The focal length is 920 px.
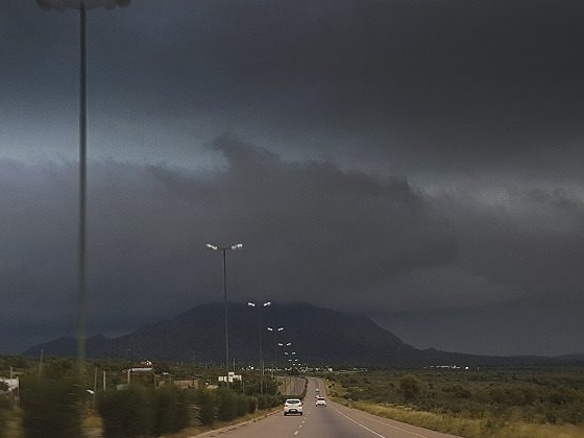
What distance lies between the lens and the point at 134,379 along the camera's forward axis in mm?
36041

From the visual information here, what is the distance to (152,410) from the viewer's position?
34.1 m

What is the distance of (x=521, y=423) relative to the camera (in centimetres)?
4954

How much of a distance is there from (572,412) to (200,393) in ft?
95.3

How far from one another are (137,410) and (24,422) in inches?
447

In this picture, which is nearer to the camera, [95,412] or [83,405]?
[83,405]

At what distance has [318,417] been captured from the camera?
211ft

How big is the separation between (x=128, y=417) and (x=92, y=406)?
1281 millimetres

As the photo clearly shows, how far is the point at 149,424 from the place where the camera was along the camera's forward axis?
1319 inches

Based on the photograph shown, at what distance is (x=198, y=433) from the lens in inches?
1698

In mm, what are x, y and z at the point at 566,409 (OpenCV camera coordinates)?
(20397, 14129, 68258)

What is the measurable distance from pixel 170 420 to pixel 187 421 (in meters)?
4.02

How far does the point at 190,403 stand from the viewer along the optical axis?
140 ft

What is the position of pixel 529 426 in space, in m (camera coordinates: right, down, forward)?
(11.94, 10.42, 46.29)

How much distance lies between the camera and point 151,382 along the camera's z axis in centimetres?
5453

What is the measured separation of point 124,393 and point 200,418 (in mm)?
17306

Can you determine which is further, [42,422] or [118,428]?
[118,428]

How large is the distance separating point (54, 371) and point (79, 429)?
1.83m

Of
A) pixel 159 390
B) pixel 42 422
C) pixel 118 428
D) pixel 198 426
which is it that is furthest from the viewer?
pixel 198 426

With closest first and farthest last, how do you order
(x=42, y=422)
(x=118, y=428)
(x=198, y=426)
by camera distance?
(x=42, y=422) < (x=118, y=428) < (x=198, y=426)

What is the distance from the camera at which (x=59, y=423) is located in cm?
2034

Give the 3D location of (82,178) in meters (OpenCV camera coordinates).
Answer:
(-5.27, -1.01, 23.14)

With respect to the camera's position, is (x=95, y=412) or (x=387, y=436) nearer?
(x=95, y=412)
